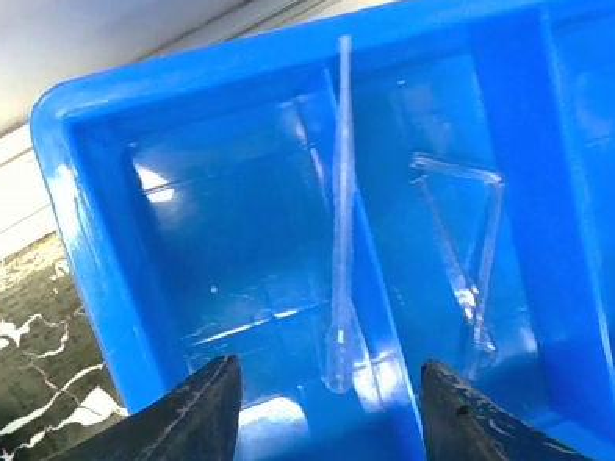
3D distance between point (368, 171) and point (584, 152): 10.8 cm
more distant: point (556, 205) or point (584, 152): point (584, 152)
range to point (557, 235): 25.0 cm
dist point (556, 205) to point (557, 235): 1.3 cm
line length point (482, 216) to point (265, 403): 13.2 cm
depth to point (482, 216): 28.2 cm
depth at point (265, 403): 27.0 cm
